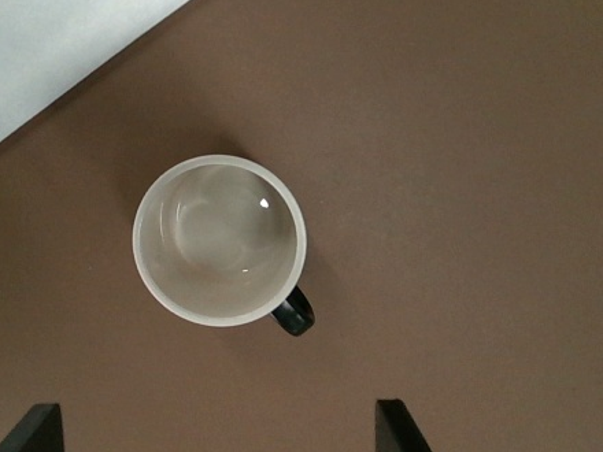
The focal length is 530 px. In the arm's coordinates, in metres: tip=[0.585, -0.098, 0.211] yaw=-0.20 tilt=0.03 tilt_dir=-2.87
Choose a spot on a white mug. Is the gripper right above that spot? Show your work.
White mug: at (218, 241)
Spot straight below the gripper: (246, 262)
Error right in the picture ≈ -0.018 m
Error up in the picture ≈ 0.015 m
Picture right, in the arm's axes = (cos(yaw), sin(yaw)) = (cos(-0.20), sin(-0.20)) = (0.980, -0.199)
Picture up, in the arm's axes = (-sin(yaw), cos(yaw)) = (0.199, 0.980)
Move = error right × picture right + error up × picture up = -0.018 × (0.980, -0.199) + 0.015 × (0.199, 0.980) = (-0.015, 0.018) m
New position = tip + move = (0.585, -0.098) + (-0.015, 0.018) = (0.570, -0.080) m
Length of the move = √((-0.015)² + 0.018²) = 0.023 m
Lined up (within 0.02 m)? 0.023 ≥ 0.02, so no
